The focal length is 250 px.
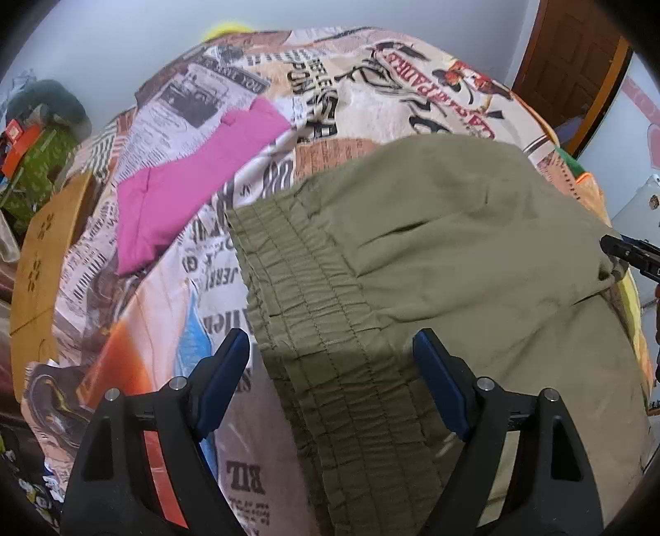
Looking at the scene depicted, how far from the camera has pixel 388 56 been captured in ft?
1.105

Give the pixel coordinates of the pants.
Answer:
[453, 255]

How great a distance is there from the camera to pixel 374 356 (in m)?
0.108

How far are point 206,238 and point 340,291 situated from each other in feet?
0.438

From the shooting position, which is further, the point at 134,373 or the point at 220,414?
the point at 134,373

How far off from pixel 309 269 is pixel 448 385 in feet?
0.300

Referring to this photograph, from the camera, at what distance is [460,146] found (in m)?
0.216

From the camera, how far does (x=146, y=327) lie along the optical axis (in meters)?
0.171

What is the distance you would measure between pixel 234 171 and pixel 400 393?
0.214 meters

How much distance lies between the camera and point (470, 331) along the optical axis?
0.112m

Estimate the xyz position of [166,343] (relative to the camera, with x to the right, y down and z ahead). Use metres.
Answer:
(-0.135, 0.063, 0.168)

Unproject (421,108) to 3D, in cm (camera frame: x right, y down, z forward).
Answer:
(10.7, -18.7, 24.5)

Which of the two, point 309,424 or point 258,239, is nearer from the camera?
point 309,424

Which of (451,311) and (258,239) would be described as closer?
(451,311)

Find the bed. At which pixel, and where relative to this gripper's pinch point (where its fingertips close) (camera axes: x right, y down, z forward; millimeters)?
(370, 94), offset (44, -228, 106)

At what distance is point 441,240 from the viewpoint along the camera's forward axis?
0.148m

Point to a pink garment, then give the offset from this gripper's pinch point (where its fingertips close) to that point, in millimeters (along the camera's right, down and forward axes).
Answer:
[194, 182], offset (-153, -128, 113)

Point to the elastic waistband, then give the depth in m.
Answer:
[314,313], 0.122 m

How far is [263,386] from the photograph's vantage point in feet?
0.419

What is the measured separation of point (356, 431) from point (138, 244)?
10.83 inches

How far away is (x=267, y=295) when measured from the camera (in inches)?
5.14
